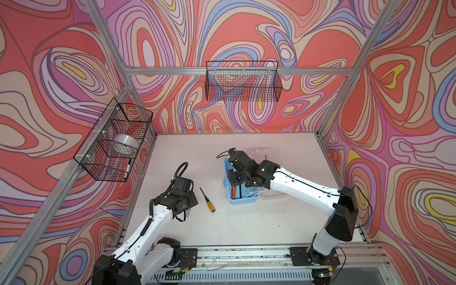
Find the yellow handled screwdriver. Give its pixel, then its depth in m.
(211, 207), 0.881 m
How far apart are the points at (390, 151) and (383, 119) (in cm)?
14.4
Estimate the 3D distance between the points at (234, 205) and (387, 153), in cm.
71.3
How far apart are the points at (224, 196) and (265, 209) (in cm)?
22.0
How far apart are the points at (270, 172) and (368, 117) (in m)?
0.659
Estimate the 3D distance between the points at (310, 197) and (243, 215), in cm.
46.7
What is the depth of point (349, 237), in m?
0.454
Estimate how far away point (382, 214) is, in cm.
75.6
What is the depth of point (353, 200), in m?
0.449
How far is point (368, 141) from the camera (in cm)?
84.0
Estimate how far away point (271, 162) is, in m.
0.565
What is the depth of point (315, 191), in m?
0.474
